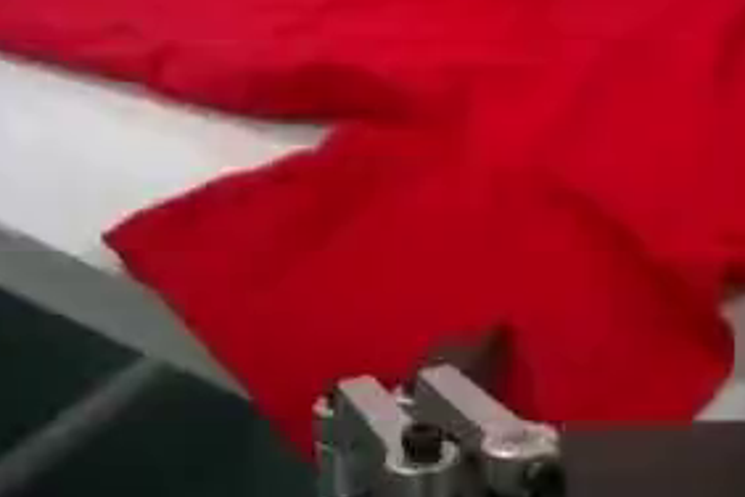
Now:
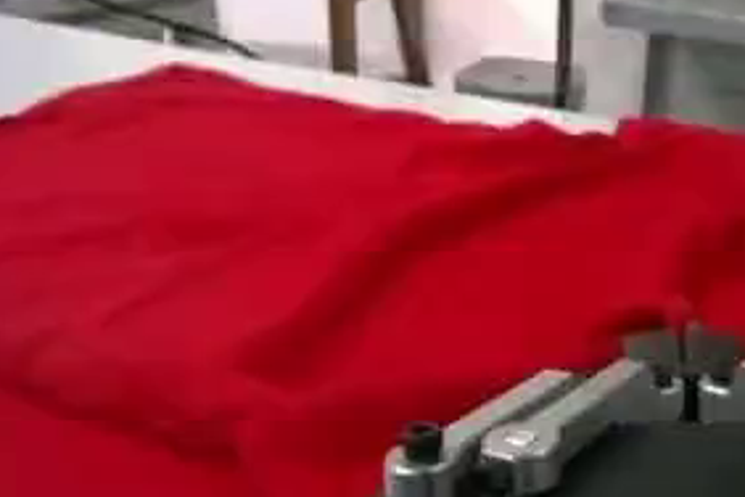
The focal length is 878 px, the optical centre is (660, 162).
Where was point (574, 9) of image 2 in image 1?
out of view
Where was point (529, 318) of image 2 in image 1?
out of view
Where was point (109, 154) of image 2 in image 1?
out of view
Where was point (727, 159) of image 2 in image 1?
out of view
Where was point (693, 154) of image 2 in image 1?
out of view
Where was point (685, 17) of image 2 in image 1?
out of view
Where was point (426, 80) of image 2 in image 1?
out of view
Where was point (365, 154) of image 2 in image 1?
out of view
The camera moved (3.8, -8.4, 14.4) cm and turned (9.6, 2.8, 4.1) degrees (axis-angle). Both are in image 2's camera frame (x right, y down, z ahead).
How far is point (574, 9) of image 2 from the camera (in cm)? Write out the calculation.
Match in image 1: out of view, so can't triangulate
Depth: about 125.4 cm
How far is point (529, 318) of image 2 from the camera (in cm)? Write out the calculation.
Match in image 1: out of view, so can't triangulate
Depth: about 35.2 cm
